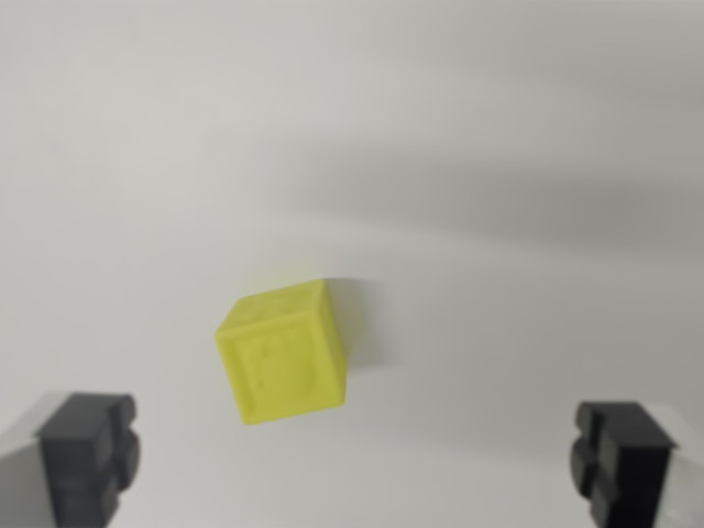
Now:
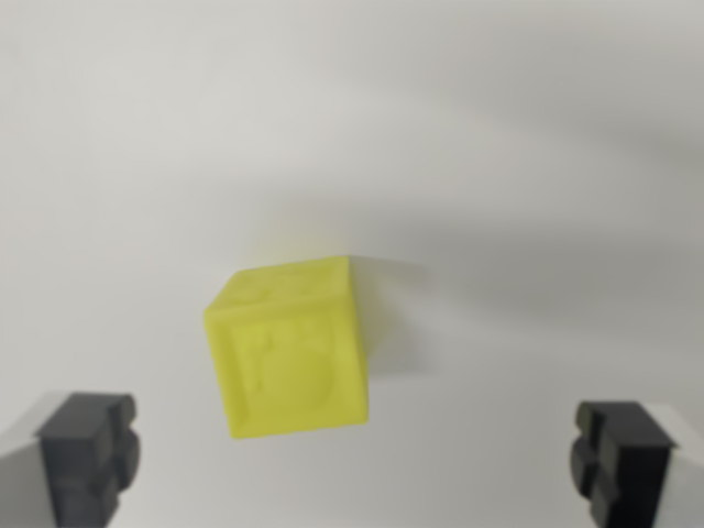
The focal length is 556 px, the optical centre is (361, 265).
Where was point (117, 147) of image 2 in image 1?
[140, 212]
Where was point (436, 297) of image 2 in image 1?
[396, 305]
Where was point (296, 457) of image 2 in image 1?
[299, 440]
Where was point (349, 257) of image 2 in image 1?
[325, 280]
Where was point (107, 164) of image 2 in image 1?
[133, 225]
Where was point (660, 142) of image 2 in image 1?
[555, 172]
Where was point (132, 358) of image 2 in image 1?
[164, 371]
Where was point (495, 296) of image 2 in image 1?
[442, 300]
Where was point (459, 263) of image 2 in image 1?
[411, 277]
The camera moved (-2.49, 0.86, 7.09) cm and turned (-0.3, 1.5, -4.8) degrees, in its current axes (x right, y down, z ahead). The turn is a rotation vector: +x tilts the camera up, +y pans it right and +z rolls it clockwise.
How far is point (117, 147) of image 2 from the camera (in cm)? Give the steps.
Same point in image 1: (140, 212)
Lens distortion: small
Without the rotation = (140, 212) rotated by (0.3, -1.5, 4.8) degrees = (128, 189)
Disparity in y = 189 - 147 = 42 px
Pixels from centre = 189 - 265 = -76 px
Depth = (focal length * move down - pixels from centre * move ahead) / disparity = (556 * 0.86 - (-76) * 7.09) / 42 = (478.16 - (-538.84)) / 42 = 1017 / 42 = 24.2 cm
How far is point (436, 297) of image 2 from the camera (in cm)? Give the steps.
Same point in image 1: (396, 305)
Lens distortion: small
Without the rotation = (396, 305) rotated by (0.3, -1.5, 4.8) degrees = (378, 304)
Disparity in x = 378 - 436 = -58 px
Pixels from centre = 378 - 361 = 17 px
Depth = (focal length * move right - pixels from centre * move ahead) / disparity = (556 * (-2.49) - 17 * 7.09) / (-58) = (-1384.44 - 120.53) / (-58) = -1504.97 / (-58) = 25.9 cm
